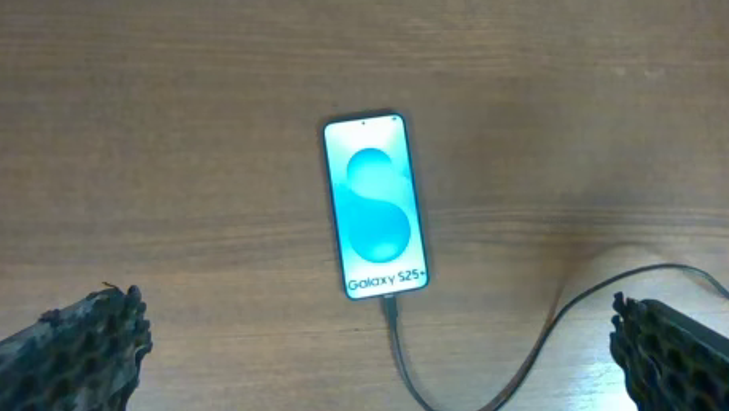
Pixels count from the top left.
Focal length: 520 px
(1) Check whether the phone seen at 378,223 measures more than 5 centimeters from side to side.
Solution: yep
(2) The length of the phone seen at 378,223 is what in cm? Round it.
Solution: 16
